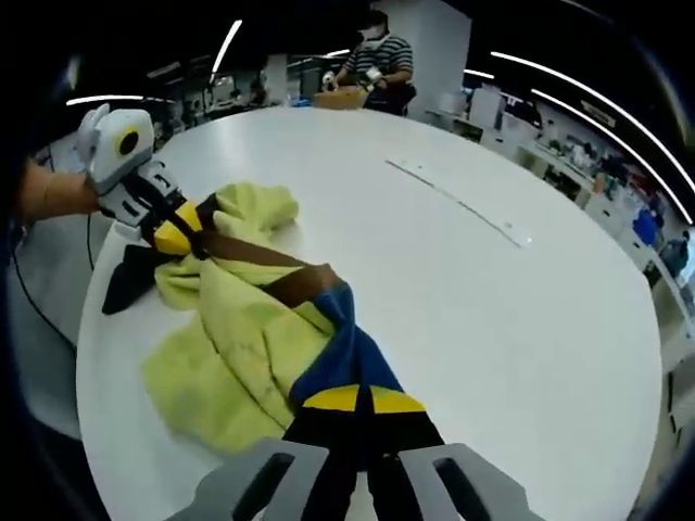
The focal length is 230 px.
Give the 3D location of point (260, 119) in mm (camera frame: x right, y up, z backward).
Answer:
(-468, 753, -815)

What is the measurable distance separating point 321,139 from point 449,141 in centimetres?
44.2

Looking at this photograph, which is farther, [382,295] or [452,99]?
[452,99]

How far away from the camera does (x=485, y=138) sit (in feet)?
5.325

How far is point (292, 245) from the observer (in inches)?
8.62

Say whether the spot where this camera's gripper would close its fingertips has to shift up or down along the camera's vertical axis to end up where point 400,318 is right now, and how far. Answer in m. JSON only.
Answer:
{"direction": "up", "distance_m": 0.026}

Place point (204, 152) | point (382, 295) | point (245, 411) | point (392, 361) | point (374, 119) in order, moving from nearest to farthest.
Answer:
1. point (245, 411)
2. point (392, 361)
3. point (382, 295)
4. point (204, 152)
5. point (374, 119)

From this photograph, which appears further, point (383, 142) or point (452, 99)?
point (452, 99)

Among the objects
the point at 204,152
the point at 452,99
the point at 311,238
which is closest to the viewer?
the point at 311,238

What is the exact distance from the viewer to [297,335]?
115 mm

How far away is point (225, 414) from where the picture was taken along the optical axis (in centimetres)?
9.8

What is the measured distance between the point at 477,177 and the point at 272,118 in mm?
930

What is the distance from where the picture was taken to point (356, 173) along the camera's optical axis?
13.91 inches

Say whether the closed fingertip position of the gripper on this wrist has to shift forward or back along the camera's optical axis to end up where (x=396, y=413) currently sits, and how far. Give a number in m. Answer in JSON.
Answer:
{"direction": "back", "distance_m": 0.048}

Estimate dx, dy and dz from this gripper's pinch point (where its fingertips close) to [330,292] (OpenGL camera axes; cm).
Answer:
(-2.8, 4.8, -0.1)

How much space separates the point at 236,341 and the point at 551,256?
15.36 inches

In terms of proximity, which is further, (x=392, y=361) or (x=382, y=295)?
(x=382, y=295)

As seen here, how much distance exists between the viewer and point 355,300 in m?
0.181

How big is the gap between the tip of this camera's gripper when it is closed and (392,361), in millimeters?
23

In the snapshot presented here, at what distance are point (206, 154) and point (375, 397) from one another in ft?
2.240

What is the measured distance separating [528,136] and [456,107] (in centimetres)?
81.8

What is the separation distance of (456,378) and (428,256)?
0.124 metres

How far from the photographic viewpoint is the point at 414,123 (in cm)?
84.7

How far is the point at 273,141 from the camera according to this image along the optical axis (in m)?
0.498

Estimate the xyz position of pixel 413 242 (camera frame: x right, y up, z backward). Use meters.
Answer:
(0.057, 0.040, -0.238)

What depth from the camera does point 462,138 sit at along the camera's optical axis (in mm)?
751

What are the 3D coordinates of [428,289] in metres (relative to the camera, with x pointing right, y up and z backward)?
(0.060, -0.008, -0.196)
